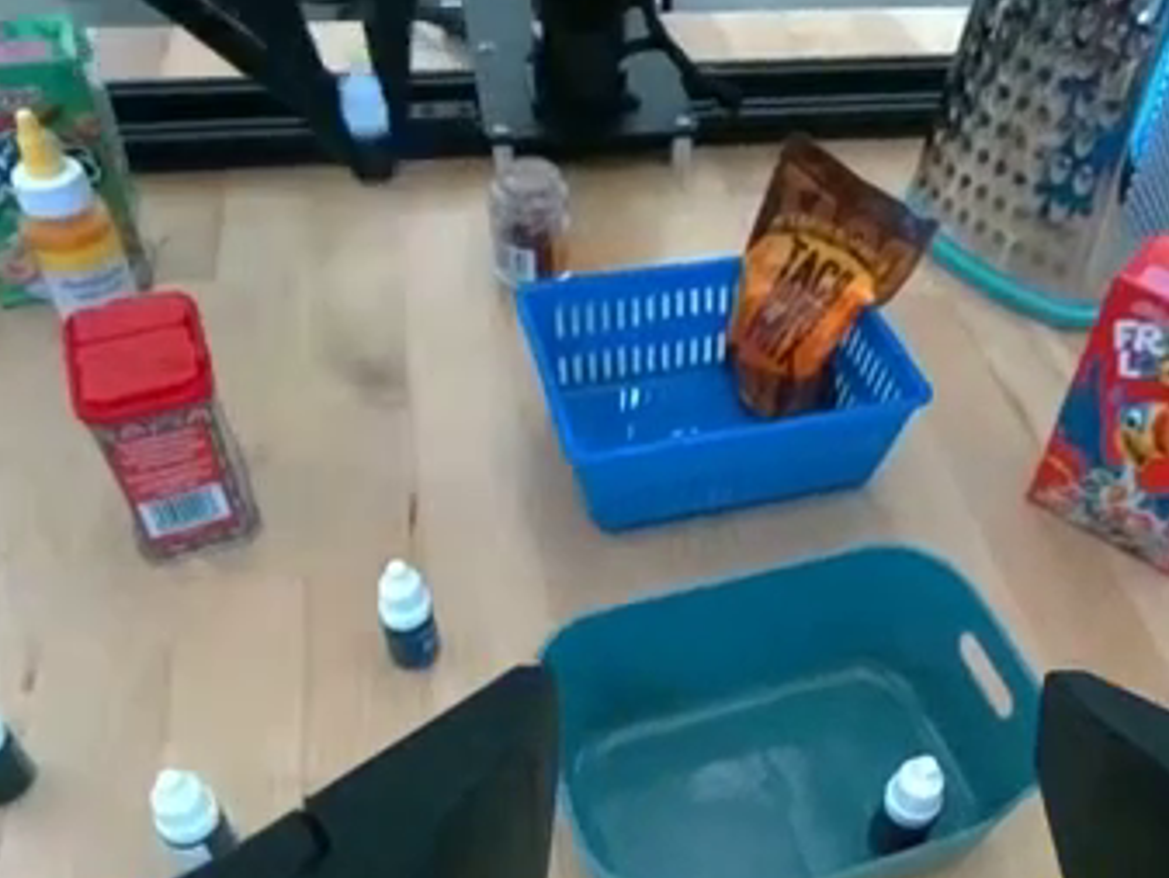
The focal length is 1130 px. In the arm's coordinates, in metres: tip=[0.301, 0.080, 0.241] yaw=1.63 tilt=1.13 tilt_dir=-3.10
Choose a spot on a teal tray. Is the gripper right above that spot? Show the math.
Teal tray: pixel (754, 688)
Where the gripper would land: below the image
Error right in the image ~ 0.019 m
Error up in the image ~ 0.185 m
Image right, in the arm's axes = (cos(yaw), sin(yaw)) = (cos(1.63), sin(1.63)) = (-0.059, 0.998)
Image up, in the arm's axes = (-sin(yaw), cos(yaw)) = (-0.998, -0.059)
Move = error right * image right + error up * image up = 0.019 * (-0.059, 0.998) + 0.185 * (-0.998, -0.059) = (-0.186, 0.008) m
Target = tip + move = (0.301, 0.080) + (-0.186, 0.008) = (0.115, 0.088) m
Distance to move = sqrt((-0.186)**2 + 0.008**2) = 0.186 m
Lined up (within 0.02 m)? 0.186 >= 0.02, so no
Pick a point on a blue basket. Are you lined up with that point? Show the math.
Blue basket: pixel (678, 452)
Where the gripper would land: below the image
Error right in the image ~ -0.012 m
Error up in the image ~ 0.258 m
Image right, in the arm's axes = (cos(yaw), sin(yaw)) = (cos(1.63), sin(1.63)) = (-0.059, 0.998)
Image up, in the arm's axes = (-sin(yaw), cos(yaw)) = (-0.998, -0.059)
Move = error right * image right + error up * image up = -0.012 * (-0.059, 0.998) + 0.258 * (-0.998, -0.059) = (-0.257, -0.027) m
Target = tip + move = (0.301, 0.080) + (-0.257, -0.027) = (0.044, 0.053) m
Distance to move = sqrt((-0.257)**2 + (-0.027)**2) = 0.258 m
Lined up (within 0.02 m)? 0.258 >= 0.02, so no
